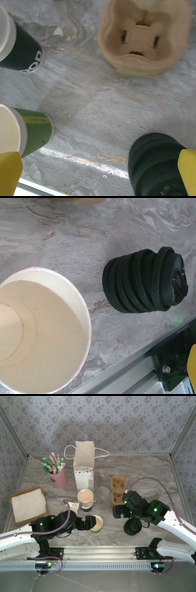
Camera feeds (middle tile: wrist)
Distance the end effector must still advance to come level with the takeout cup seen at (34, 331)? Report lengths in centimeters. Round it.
13 cm
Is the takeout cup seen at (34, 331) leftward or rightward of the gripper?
left
